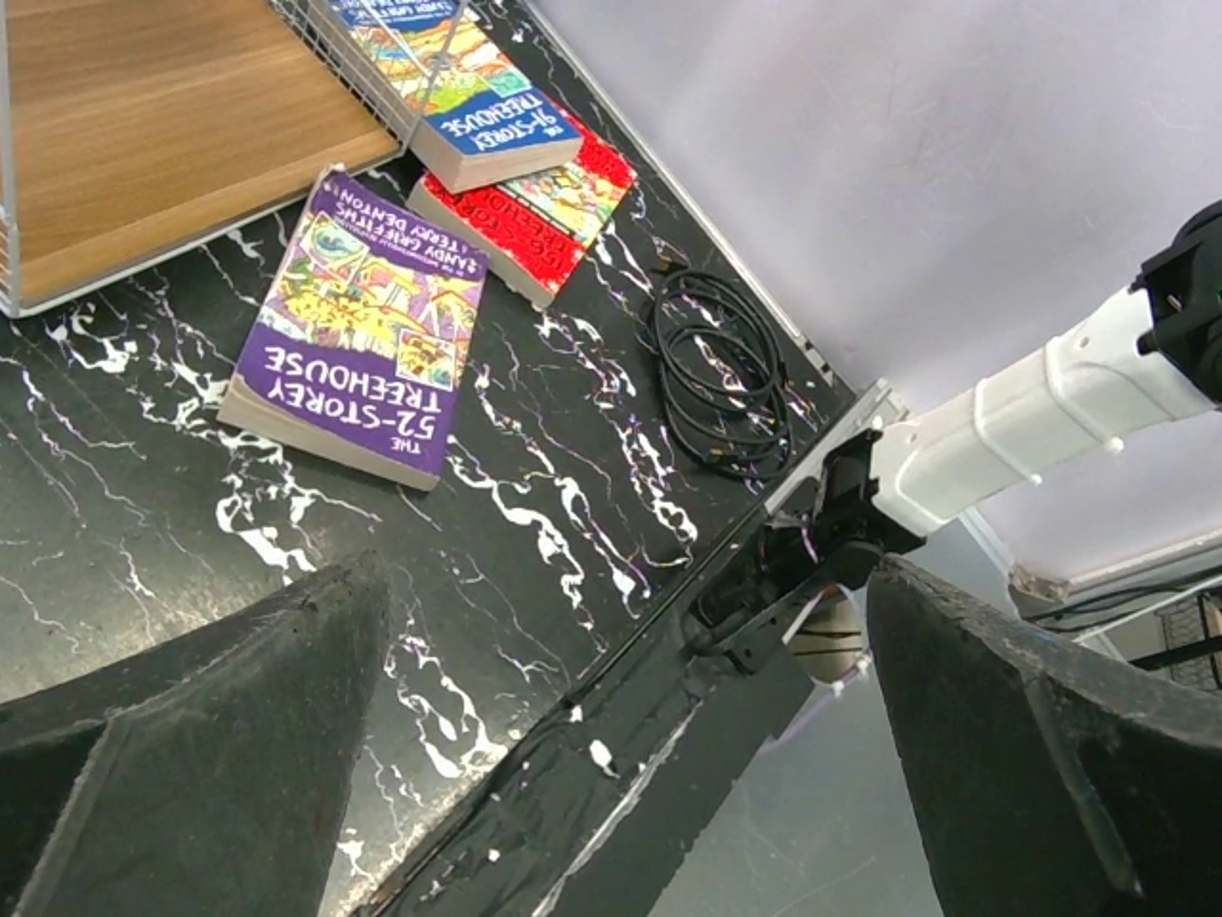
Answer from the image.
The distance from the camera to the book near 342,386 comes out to 500 millimetres.
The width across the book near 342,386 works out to 127 millimetres.
